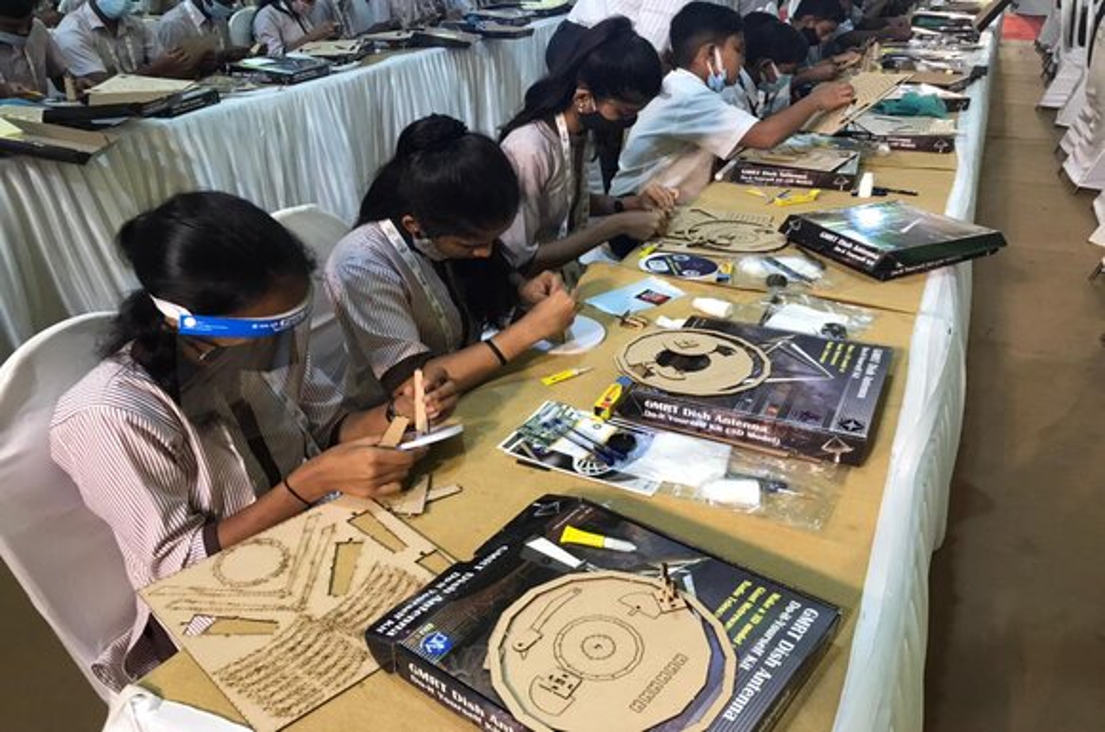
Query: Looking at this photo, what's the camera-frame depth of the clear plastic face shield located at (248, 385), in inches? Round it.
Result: 56 inches
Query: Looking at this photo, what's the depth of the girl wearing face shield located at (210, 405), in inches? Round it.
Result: 53 inches
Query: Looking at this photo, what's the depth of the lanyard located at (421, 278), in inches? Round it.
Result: 68 inches
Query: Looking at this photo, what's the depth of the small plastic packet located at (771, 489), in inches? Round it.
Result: 52 inches
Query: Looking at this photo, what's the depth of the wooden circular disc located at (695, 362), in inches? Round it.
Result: 59 inches
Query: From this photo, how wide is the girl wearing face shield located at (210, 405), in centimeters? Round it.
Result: 42 centimeters
